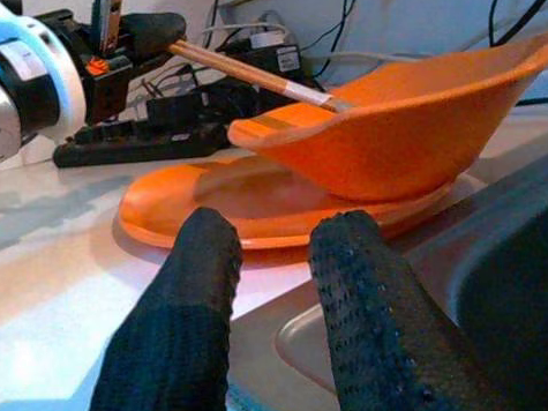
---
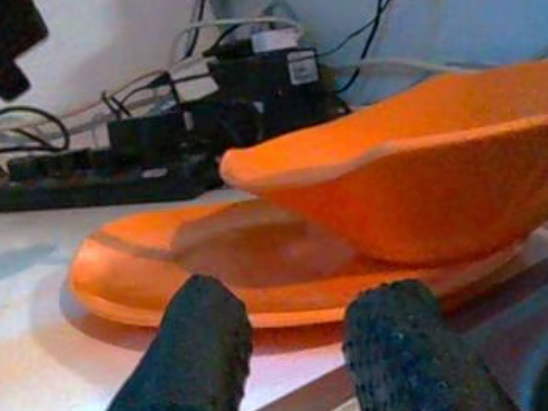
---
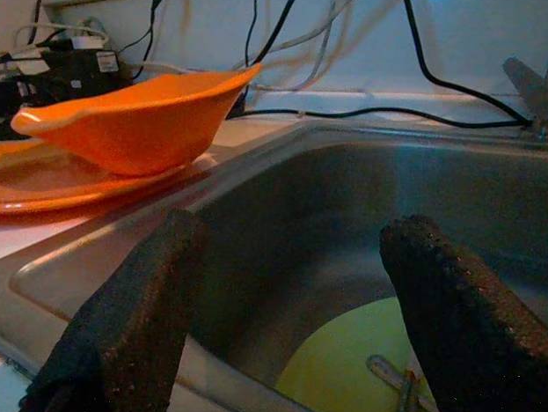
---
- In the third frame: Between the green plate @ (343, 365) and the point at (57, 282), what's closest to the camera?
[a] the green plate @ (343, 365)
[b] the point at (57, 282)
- [b] the point at (57, 282)
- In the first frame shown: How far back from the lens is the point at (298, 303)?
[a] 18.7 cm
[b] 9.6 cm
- [a] 18.7 cm
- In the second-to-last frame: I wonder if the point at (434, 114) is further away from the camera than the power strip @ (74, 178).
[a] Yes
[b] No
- [b] No
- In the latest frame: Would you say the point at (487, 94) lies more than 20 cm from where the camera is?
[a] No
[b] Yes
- [b] Yes
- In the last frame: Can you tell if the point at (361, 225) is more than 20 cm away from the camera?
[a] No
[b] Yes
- [b] Yes
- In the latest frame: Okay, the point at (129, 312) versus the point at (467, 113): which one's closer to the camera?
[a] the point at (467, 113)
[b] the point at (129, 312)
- [b] the point at (129, 312)
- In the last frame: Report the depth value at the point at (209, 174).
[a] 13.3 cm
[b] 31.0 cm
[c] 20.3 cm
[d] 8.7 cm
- [b] 31.0 cm
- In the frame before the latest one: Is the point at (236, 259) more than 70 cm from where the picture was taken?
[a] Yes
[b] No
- [b] No
